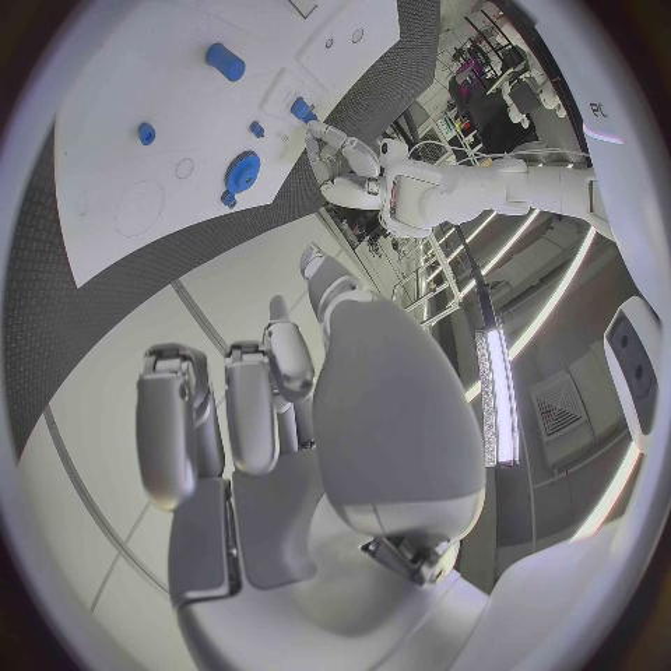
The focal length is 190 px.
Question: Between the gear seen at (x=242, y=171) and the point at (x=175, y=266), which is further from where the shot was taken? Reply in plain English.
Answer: Between the point at (x=175, y=266) and the gear seen at (x=242, y=171), the greater distance from the camera belongs to the point at (x=175, y=266).

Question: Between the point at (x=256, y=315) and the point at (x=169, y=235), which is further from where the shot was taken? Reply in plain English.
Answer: Between the point at (x=169, y=235) and the point at (x=256, y=315), the greater distance from the camera belongs to the point at (x=256, y=315).

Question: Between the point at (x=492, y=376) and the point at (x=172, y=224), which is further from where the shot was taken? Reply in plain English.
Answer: Between the point at (x=172, y=224) and the point at (x=492, y=376), the greater distance from the camera belongs to the point at (x=492, y=376).

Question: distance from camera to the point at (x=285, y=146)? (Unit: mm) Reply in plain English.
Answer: In camera coordinates, the point at (x=285, y=146) has a depth of 267 mm.

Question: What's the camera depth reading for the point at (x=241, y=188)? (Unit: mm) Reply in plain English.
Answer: The z-distance from the camera to the point at (x=241, y=188) is 241 mm.

